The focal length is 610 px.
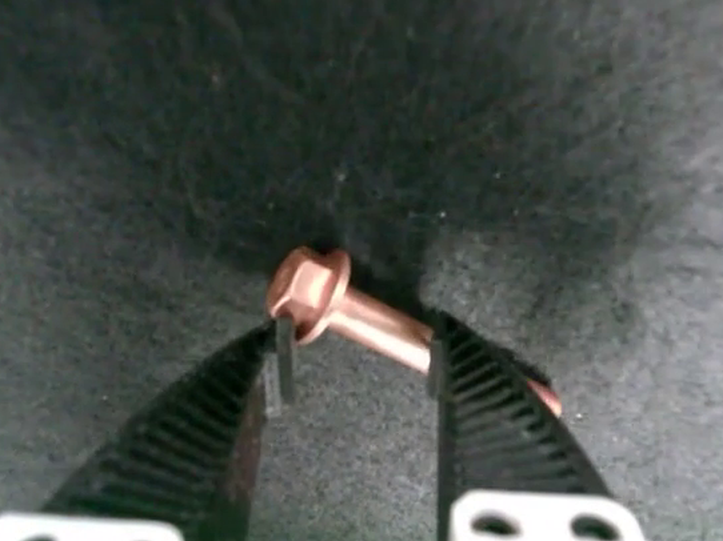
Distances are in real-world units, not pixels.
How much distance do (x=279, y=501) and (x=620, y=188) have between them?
0.13 metres

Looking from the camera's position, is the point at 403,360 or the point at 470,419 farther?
the point at 403,360

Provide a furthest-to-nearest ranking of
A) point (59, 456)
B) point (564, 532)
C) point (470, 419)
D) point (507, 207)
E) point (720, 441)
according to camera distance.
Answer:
point (59, 456), point (720, 441), point (507, 207), point (470, 419), point (564, 532)

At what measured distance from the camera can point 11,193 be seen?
126 mm

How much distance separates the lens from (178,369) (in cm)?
15.0

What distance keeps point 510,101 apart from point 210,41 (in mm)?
53

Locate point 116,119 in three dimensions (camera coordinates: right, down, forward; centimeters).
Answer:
(-4.7, -2.9, 11.4)

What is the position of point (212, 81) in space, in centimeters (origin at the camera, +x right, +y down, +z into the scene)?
(-2.7, -3.4, 10.8)

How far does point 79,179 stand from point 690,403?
14.0 cm

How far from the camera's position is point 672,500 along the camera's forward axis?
156 mm

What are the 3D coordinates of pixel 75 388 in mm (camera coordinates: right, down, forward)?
(-75, 31, 157)

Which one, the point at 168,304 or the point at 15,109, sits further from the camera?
the point at 168,304

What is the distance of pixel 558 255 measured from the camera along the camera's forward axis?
0.12m

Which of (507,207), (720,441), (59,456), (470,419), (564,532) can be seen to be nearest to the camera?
(564,532)

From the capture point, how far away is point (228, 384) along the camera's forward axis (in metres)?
0.11

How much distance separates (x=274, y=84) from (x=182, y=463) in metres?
0.07

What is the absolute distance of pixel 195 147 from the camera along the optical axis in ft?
0.38

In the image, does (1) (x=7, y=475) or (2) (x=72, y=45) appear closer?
(2) (x=72, y=45)

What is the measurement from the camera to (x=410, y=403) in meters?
0.15

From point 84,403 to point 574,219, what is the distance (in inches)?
5.13

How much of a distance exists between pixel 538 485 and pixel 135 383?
0.11 metres

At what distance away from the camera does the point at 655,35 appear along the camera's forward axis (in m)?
0.10

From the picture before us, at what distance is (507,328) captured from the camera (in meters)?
0.13
